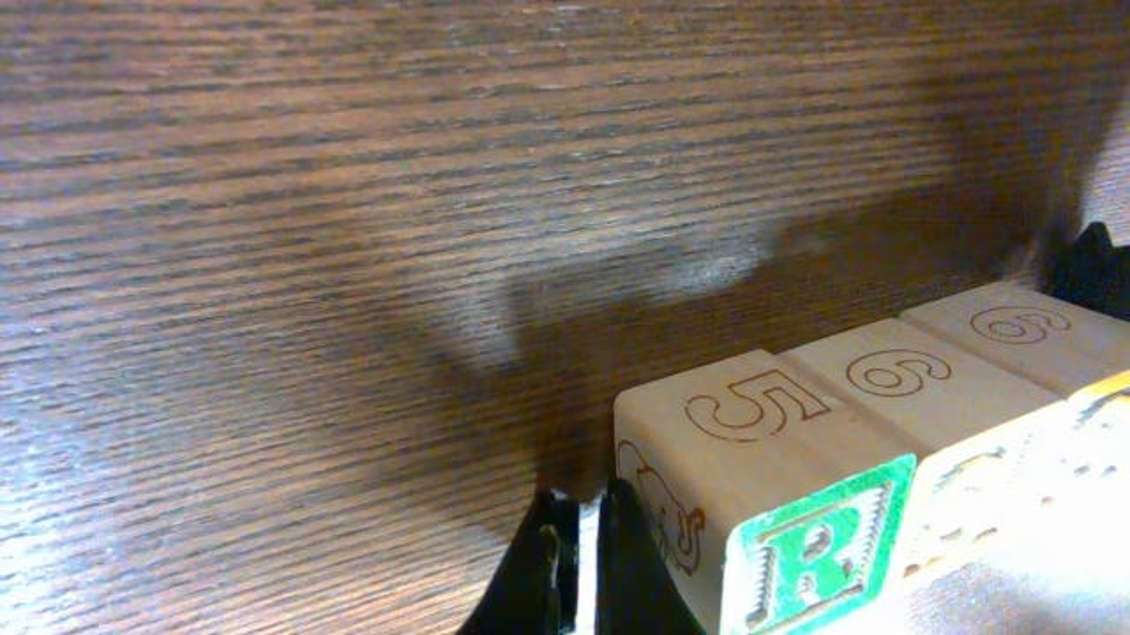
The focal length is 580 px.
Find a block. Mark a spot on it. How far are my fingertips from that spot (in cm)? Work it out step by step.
Where the fingertips would meet: at (559, 522), depth ≈ 9.5 cm
Block: at (959, 408), depth ≈ 8.2 cm
Forward = object depth - fingertip depth = 8.2 - 9.5 = -1.3 cm
Right of the fingertips ≈ 5.8 cm
Down from the fingertips ≈ -2.1 cm
Straight-line distance = √(forward² + right² + down²) = √((-1.3)² + 5.8² + (-2.1)²) = 6.3 cm
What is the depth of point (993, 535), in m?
0.092
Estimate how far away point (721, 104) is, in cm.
7.8
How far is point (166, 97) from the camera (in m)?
0.056
